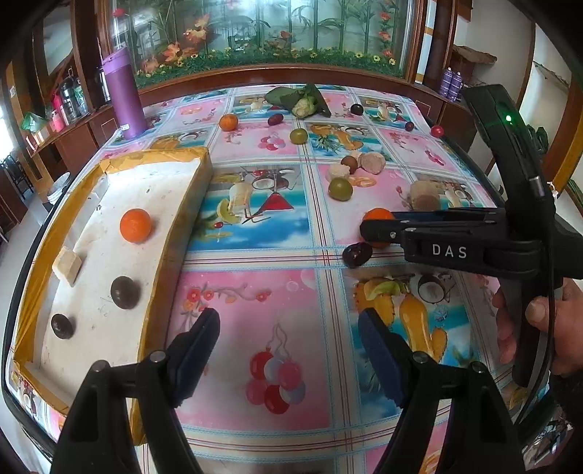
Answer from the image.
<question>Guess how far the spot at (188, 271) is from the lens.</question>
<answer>0.179 meters</answer>
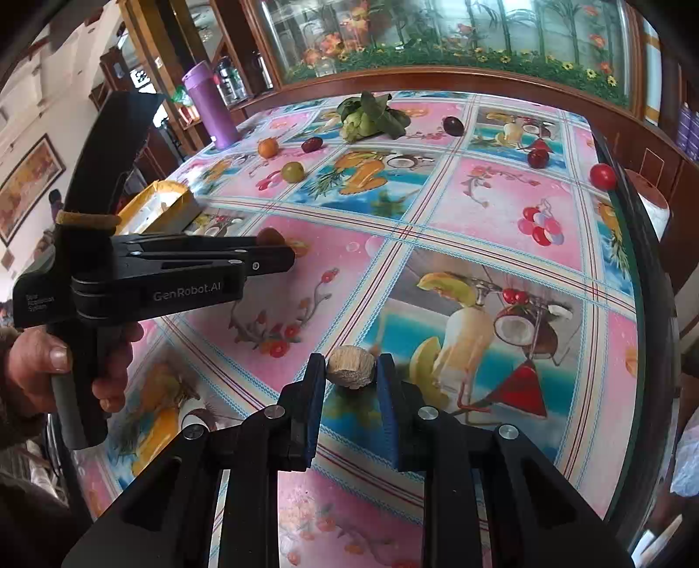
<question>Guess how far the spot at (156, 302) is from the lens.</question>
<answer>0.088 meters</answer>
